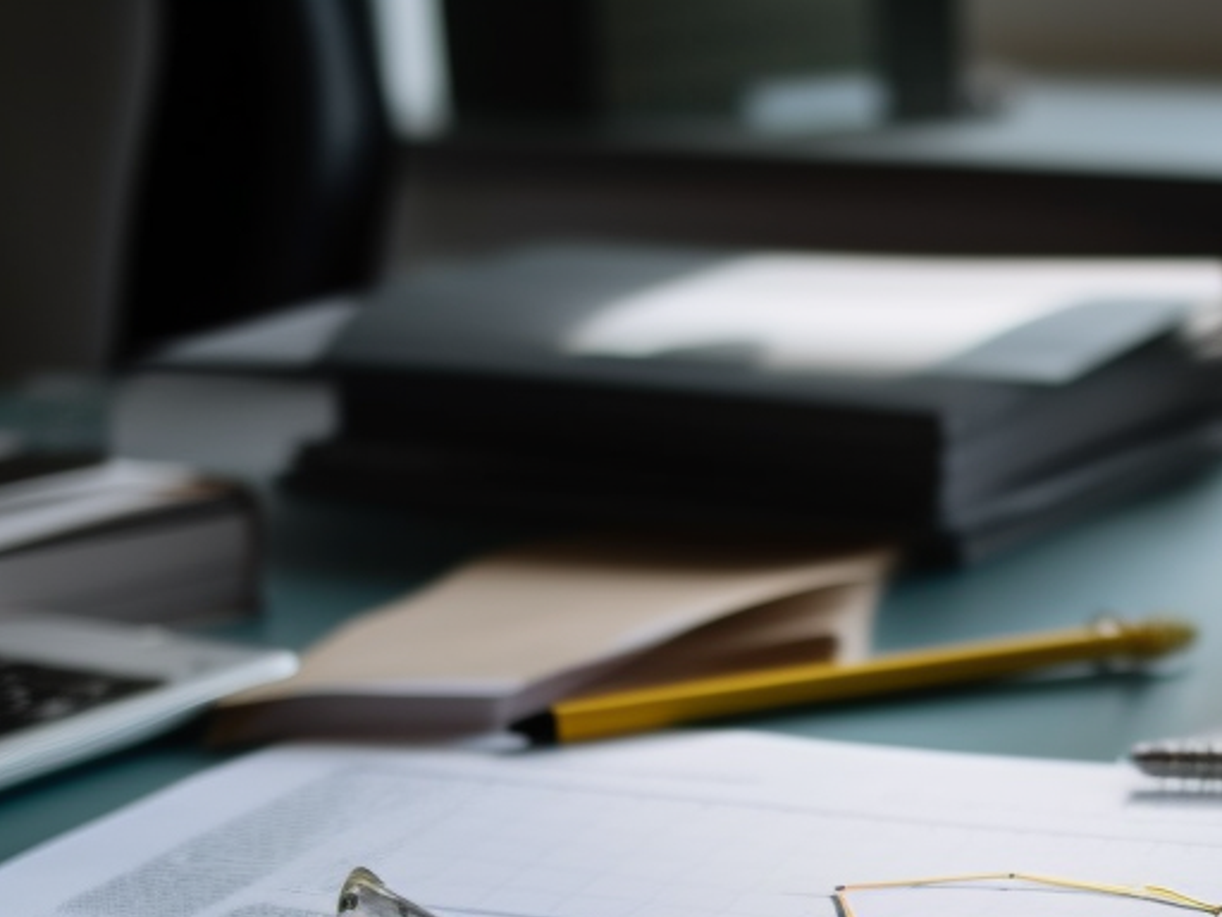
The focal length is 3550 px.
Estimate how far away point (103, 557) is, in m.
0.943
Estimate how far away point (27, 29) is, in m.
1.267
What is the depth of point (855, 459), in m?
1.001
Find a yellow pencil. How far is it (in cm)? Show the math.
Position in the image: (846, 679)
Opposite edges: (511, 729), (1187, 631)
Apparent span = √((1187 - 511)² + (729 - 631)²) = 683 px
Physical span ≈ 16.6 cm
Distance from the camera = focal length · physical span / apparent span = 3550 · 16.6 / 683 = 86.3 cm
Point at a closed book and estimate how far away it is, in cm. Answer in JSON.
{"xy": [784, 385], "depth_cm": 100.4}
